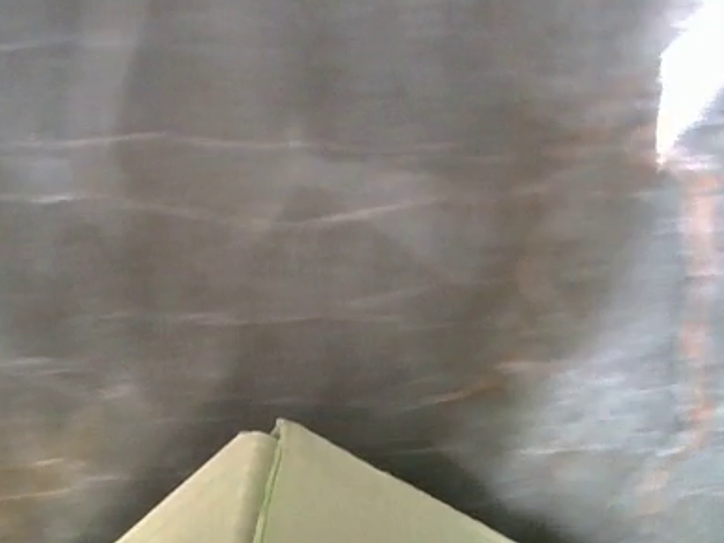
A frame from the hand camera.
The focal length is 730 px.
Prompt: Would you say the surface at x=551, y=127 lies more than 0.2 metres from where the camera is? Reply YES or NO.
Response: NO

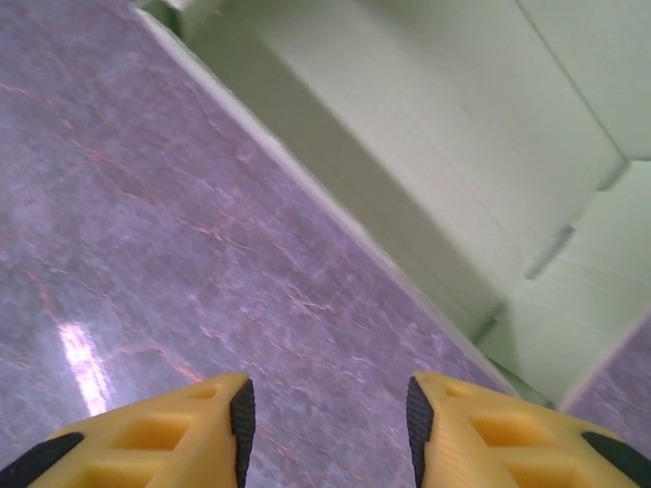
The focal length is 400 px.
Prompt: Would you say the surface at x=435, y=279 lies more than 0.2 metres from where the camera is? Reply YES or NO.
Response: NO

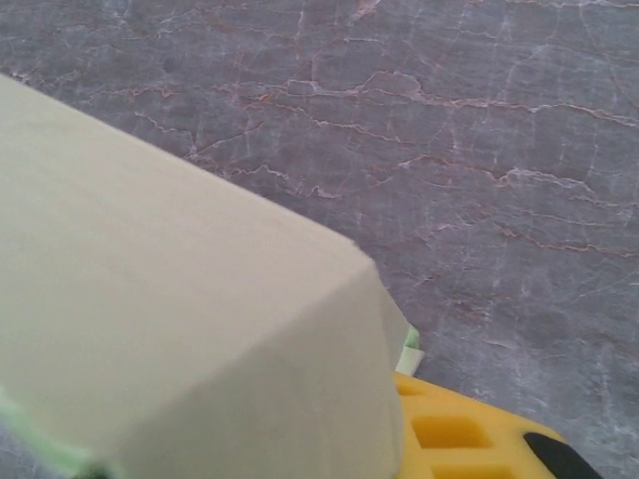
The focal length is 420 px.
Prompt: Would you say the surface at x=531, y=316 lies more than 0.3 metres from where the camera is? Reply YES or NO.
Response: NO

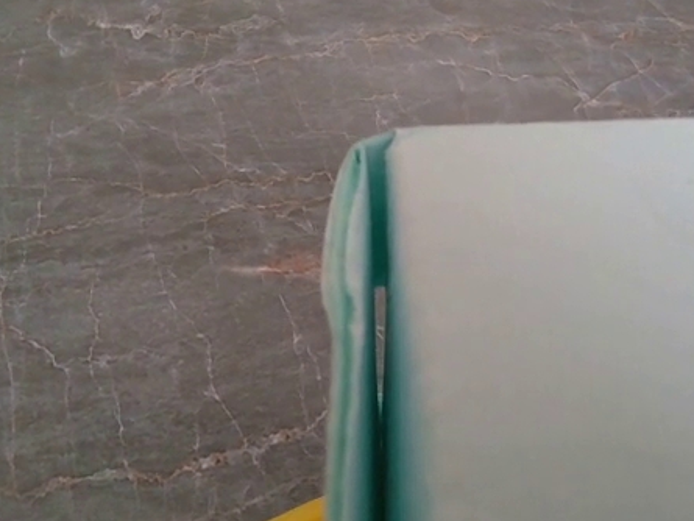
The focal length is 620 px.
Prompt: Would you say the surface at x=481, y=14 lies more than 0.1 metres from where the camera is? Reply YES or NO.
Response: YES

